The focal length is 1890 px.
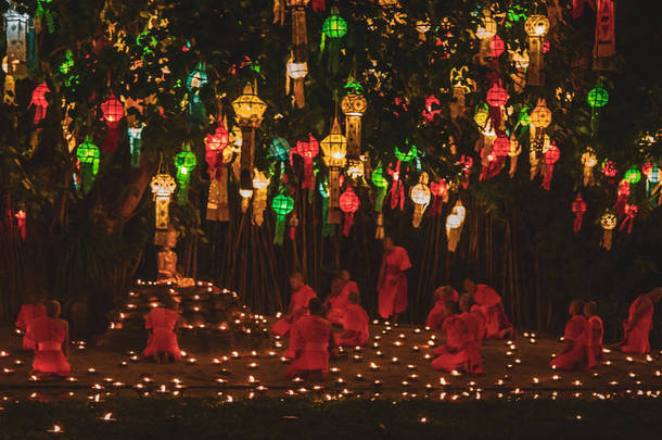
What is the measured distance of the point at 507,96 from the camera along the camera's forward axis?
1659 centimetres

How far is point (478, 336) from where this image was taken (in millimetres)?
18620

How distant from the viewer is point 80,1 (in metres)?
13.6

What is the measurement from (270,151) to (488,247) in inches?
467

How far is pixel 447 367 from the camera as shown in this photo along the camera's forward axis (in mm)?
18698

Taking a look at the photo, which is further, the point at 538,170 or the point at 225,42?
the point at 538,170

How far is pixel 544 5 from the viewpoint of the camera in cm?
1682

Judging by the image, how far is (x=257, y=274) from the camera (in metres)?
29.1

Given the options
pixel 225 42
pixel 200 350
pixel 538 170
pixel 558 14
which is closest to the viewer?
pixel 225 42

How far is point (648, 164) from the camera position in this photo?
67.6 ft

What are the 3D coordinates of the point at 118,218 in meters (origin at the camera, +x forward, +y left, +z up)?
(22.43, 2.52, 0.01)

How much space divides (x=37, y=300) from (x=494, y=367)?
16.2 ft

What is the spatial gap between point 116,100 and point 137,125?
1041mm

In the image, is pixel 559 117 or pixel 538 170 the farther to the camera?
pixel 538 170

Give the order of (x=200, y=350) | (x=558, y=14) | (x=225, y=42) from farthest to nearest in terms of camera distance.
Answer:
1. (x=200, y=350)
2. (x=558, y=14)
3. (x=225, y=42)

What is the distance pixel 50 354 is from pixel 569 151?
6535 mm

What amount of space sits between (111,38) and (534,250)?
11.2 m

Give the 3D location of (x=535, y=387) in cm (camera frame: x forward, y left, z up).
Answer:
(1693, -183, -150)

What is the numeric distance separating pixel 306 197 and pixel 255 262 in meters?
1.36

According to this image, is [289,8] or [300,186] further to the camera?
[300,186]

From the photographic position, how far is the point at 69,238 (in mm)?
22932

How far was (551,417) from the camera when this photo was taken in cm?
1214

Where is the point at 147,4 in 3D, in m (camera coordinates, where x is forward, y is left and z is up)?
(15.50, 1.51, 1.76)
